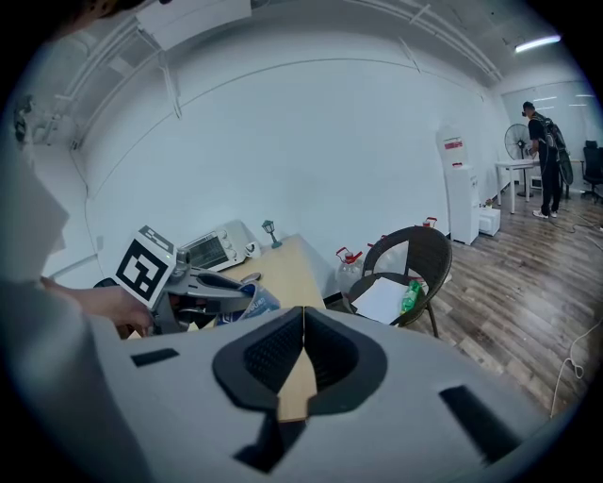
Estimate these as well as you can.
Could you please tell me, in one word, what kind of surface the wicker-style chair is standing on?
Floor
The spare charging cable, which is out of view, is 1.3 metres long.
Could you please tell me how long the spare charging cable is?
The spare charging cable is 1.3 metres long.
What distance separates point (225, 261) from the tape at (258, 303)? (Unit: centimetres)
76.2
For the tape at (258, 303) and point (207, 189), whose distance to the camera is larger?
point (207, 189)
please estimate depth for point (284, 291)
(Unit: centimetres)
42.9
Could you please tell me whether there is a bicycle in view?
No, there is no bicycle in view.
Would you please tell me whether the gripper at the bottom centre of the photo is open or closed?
The gripper looks closed, with its tips together.
